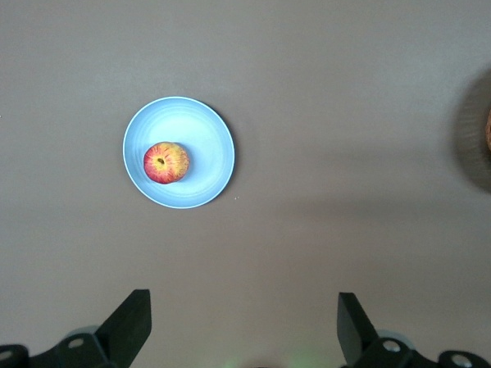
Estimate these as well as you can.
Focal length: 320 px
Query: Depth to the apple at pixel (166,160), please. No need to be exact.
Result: 524 mm
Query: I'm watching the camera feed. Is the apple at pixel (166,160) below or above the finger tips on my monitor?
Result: above
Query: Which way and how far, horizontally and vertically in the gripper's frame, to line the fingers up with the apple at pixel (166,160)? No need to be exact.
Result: left: 152 mm, then up: 80 mm
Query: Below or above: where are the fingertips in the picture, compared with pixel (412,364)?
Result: above
